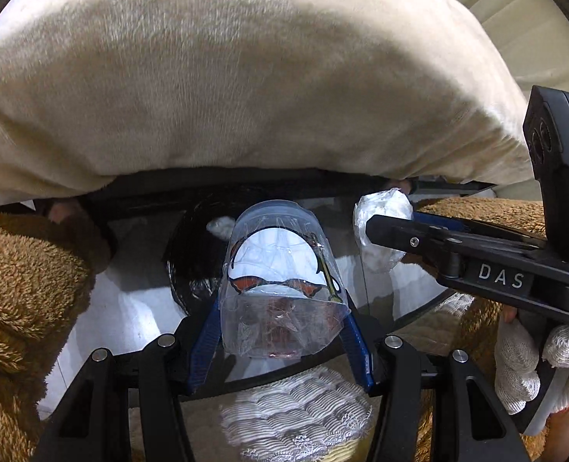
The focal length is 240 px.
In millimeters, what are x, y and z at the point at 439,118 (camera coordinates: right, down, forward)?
(121, -89, 144)

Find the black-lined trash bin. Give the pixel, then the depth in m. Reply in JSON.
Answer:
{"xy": [188, 263], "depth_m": 0.416}

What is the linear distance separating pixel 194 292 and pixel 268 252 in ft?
1.20

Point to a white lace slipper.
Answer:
(296,418)

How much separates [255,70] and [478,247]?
11.9cm

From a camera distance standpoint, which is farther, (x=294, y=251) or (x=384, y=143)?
(x=384, y=143)

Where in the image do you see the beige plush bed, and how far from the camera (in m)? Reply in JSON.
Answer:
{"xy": [241, 74], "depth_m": 0.091}

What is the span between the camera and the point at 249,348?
0.316 feet

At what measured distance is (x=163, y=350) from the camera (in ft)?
0.22

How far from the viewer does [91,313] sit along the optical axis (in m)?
0.35

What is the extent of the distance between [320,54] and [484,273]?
0.376ft

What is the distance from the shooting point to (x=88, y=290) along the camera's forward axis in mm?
216

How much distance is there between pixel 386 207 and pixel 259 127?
9.8cm

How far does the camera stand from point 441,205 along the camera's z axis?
0.32m

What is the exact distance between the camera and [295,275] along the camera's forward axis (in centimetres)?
9.4

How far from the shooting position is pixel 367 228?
144 millimetres

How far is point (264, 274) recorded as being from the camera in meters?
0.09

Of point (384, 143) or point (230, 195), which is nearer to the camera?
point (384, 143)

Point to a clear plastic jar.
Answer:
[280, 282]

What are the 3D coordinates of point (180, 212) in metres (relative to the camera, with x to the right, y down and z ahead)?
(-0.204, -0.037, 0.439)

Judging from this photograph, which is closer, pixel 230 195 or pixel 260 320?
pixel 260 320
